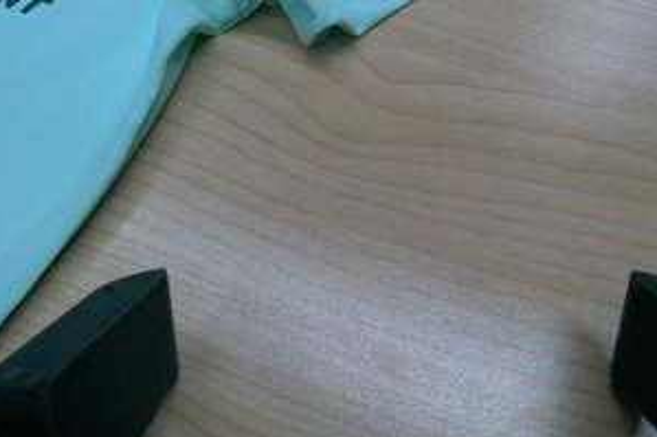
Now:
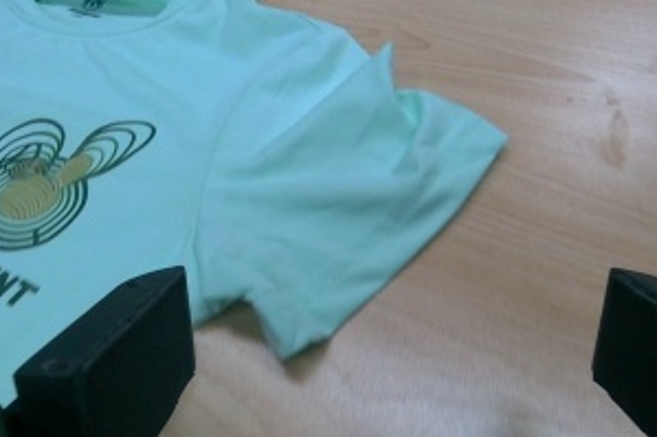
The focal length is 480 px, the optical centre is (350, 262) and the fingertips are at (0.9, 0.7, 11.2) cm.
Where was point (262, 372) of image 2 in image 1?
[292, 63]
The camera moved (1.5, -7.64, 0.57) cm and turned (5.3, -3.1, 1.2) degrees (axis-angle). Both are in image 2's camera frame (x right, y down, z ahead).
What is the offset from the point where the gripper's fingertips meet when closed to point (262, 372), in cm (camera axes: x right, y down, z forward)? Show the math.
In image 1: (292, 63)
Lens distortion: small
Corrected for the turn = (292, 63) rotated by (-5.3, 3.1, -1.2) degrees = (316, 115)
Parallax in y = 115 - 372 = -257 px
Pixels from centre = 115 - 262 = -147 px
Depth = (focal length · move down - pixels from centre · move ahead) / parallax = (480 · (-7.64) - (-147) · 0.57) / (-257) = (-3667.2 - (-83.79)) / (-257) = -3583.41 / (-257) = 13.9 cm
Right of the camera = (x - centre x) · depth / focal length = (262 - 350) · 13.9 / 480 = -2.5 cm
Down from the camera = (y - centre y) · depth / focal length = (372 - 262) · 13.9 / 480 = 3.2 cm
From the fingertips = (right, down, depth) - fingertips = (-2.5, 3.2, 13.9) - (0.9, 0.7, 11.2) = (-3.4, 2.5, 2.7) cm
Is that point where the fingertips would close? no
